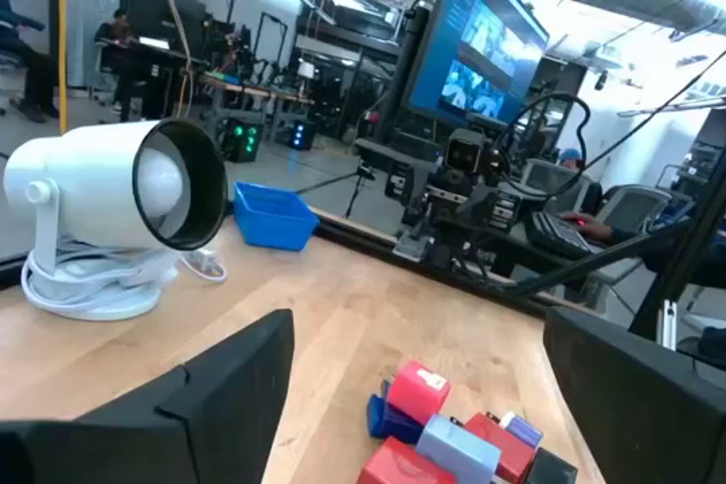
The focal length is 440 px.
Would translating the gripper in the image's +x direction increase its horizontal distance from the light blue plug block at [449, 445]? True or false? false
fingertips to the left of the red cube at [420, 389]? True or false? true
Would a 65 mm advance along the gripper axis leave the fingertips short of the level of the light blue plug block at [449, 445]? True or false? true
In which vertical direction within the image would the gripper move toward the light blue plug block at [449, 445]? down
